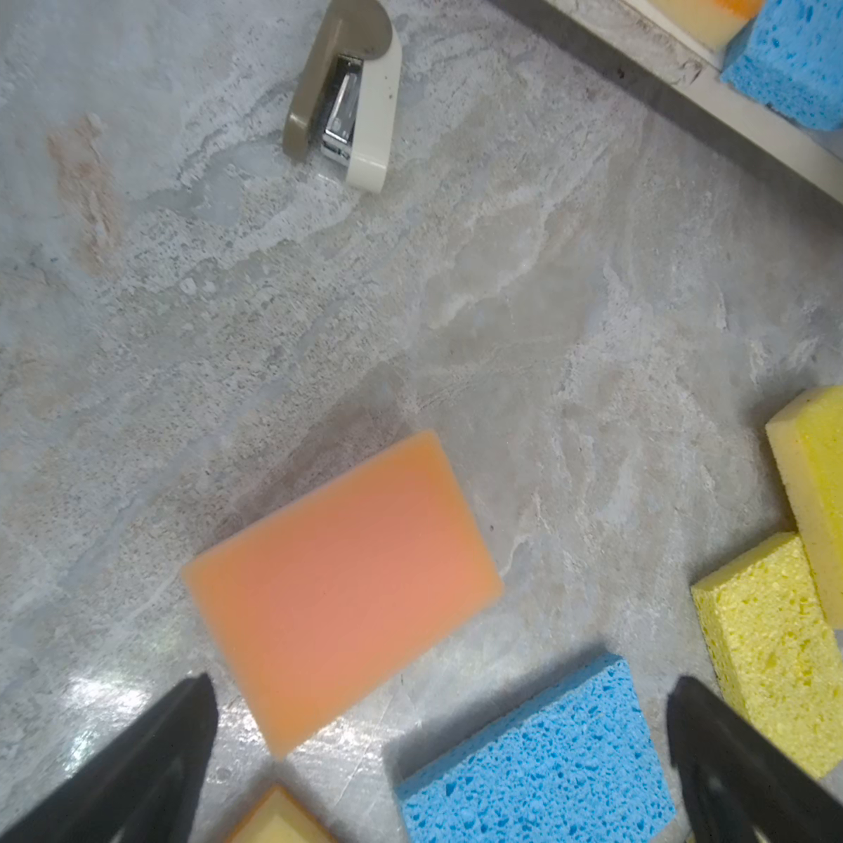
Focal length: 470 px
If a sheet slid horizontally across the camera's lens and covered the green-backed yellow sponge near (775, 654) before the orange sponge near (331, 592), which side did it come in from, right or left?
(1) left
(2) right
2
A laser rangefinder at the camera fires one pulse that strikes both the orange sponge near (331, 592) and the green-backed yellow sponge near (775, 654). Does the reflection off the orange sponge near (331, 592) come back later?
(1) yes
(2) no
2
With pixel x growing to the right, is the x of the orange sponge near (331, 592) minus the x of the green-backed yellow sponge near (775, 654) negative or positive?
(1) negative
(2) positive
1
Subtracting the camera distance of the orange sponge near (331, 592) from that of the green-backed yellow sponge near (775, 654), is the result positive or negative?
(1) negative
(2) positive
2
